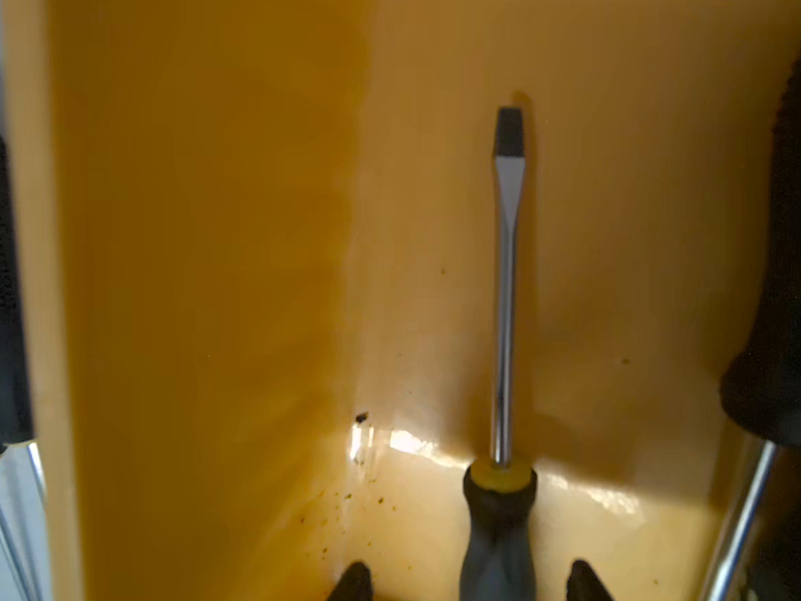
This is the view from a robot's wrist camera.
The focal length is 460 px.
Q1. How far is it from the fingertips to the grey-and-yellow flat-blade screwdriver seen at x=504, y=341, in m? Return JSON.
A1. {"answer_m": 0.049}

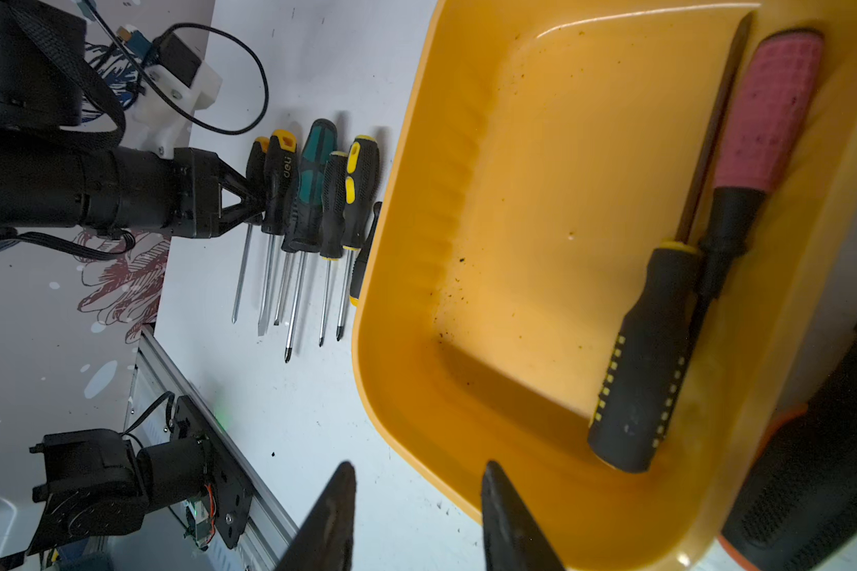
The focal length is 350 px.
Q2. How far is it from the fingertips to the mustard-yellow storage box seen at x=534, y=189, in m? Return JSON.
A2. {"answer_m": 0.161}

